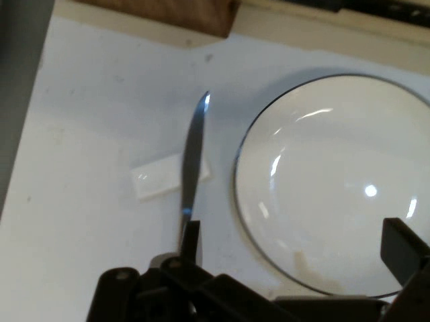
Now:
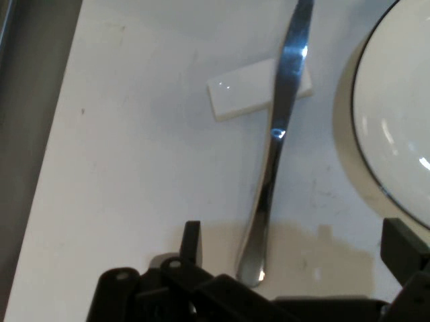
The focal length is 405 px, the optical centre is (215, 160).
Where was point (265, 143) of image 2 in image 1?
[178, 217]
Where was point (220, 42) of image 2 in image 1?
[140, 139]
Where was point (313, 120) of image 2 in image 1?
[214, 198]
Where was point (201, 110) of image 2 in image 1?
[127, 193]
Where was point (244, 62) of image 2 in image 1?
[160, 155]
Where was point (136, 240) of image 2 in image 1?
[74, 308]
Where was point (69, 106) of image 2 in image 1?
[17, 195]
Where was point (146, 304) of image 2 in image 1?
on the gripper
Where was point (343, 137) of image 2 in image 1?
[236, 211]
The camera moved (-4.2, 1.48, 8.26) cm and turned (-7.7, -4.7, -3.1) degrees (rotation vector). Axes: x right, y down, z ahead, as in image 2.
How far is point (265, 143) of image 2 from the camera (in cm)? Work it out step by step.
Same point in image 1: (178, 217)
Lens distortion: small
Without the rotation = (178, 217) rotated by (7.7, 4.7, 3.1) degrees = (210, 161)
Parallax in x = 210 - 265 = -55 px
Pixels from centre = 210 - 215 = -5 px
Depth = (focal length * move right - pixels from centre * move ahead) / parallax = (405 * (-4.2) - (-5) * 8.26) / (-55) = (-1701 - (-41.3)) / (-55) = -1659.7 / (-55) = 30.2 cm
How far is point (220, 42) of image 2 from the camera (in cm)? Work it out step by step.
Same point in image 1: (140, 139)
Lens distortion: small
Without the rotation = (140, 139) rotated by (7.7, 4.7, 3.1) degrees = (176, 81)
Parallax in x = 176 - 220 = -44 px
Pixels from centre = 176 - 215 = -39 px
Depth = (focal length * move right - pixels from centre * move ahead) / parallax = (405 * (-4.2) - (-39) * 8.26) / (-44) = (-1701 - (-322.14)) / (-44) = -1378.86 / (-44) = 31.3 cm
